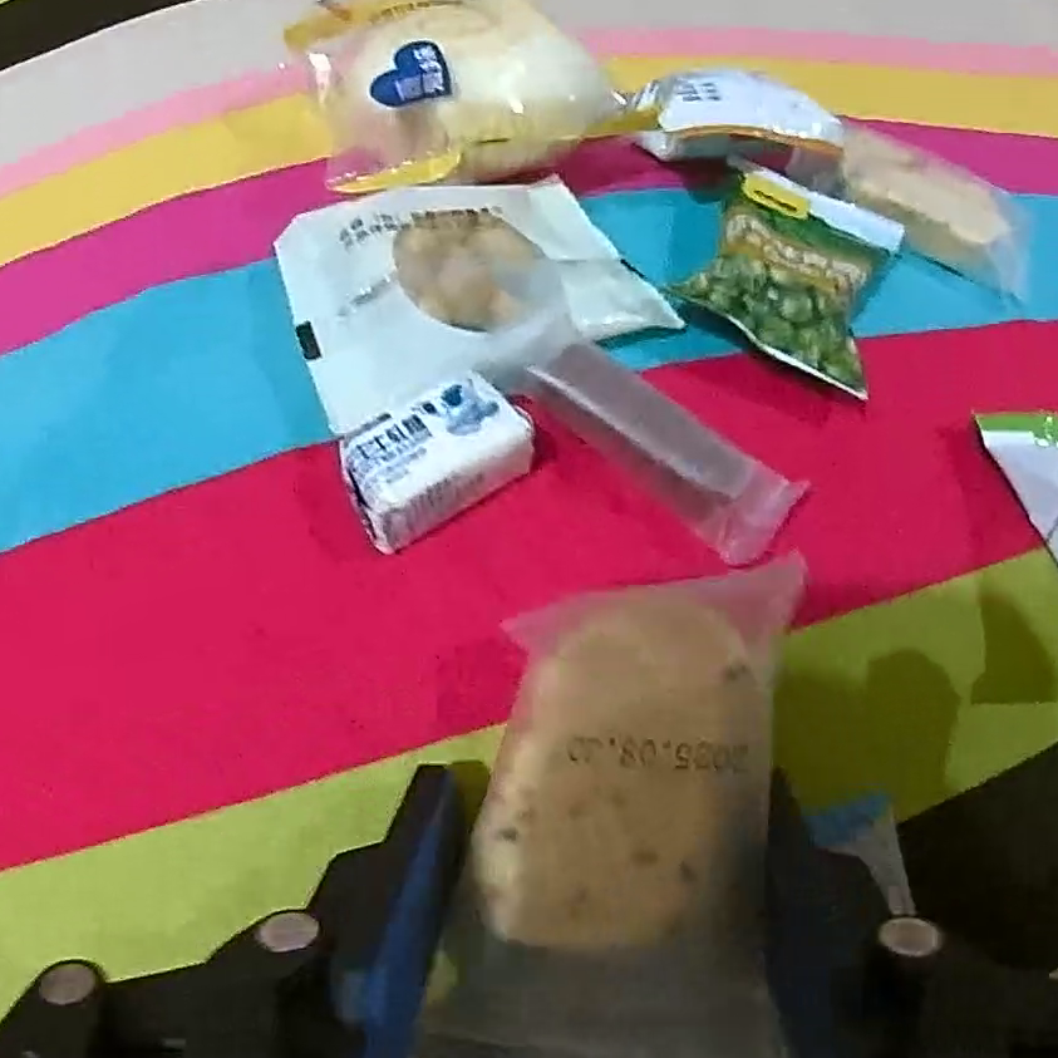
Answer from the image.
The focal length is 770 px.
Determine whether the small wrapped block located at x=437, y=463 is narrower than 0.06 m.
yes
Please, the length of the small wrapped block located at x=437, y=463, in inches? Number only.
1.5
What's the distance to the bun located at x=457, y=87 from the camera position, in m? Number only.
0.161
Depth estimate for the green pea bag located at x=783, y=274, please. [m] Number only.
0.167
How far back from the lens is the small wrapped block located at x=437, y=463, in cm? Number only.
13.9
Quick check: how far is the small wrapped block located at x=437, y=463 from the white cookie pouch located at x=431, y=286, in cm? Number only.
4.5
